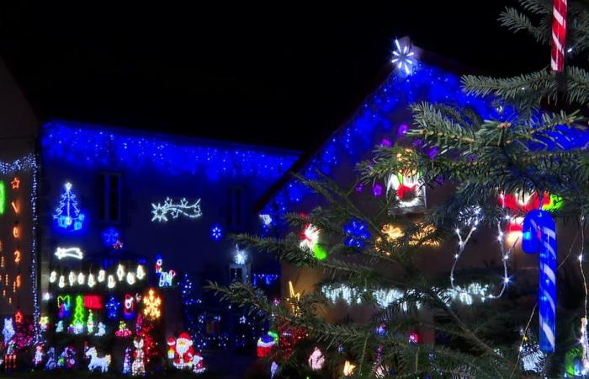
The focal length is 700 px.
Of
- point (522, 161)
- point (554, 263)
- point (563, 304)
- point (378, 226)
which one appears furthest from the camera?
point (563, 304)

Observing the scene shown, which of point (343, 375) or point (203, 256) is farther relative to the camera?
point (203, 256)

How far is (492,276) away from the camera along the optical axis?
22.6 ft

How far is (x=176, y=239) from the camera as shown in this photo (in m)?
23.6

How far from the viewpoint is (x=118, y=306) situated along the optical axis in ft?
63.2

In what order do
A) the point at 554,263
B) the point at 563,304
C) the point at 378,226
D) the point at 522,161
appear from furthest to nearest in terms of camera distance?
the point at 563,304
the point at 378,226
the point at 554,263
the point at 522,161

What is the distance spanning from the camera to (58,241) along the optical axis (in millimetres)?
21062

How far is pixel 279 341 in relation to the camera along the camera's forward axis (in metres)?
4.59

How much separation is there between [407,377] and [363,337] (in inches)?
8.1

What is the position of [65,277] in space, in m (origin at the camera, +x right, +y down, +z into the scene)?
(-6.68, 2.56, 20.44)

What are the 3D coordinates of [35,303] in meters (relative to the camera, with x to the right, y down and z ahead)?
(-7.72, 3.40, 20.91)

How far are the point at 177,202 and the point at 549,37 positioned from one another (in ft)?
71.3

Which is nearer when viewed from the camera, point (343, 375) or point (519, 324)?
point (343, 375)

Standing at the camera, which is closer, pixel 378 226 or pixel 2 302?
pixel 378 226

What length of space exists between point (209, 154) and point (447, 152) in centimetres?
2312

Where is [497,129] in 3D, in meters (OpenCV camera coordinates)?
(0.54, -0.16, 1.87)

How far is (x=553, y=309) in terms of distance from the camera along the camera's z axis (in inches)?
92.9

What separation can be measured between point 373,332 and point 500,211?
0.81 metres

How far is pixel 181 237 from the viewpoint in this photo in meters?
23.7

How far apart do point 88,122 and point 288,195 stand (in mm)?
9986

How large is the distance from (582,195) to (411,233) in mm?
787

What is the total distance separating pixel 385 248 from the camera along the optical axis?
2822mm

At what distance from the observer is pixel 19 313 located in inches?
854
